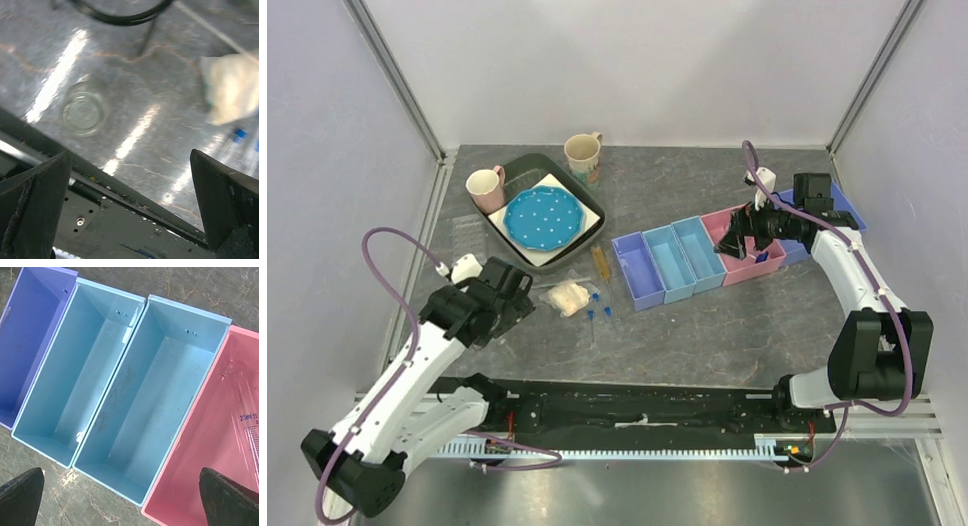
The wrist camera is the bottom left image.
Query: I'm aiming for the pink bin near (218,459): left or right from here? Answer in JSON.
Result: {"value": "right"}
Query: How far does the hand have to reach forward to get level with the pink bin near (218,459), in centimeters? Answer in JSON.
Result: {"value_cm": 8}
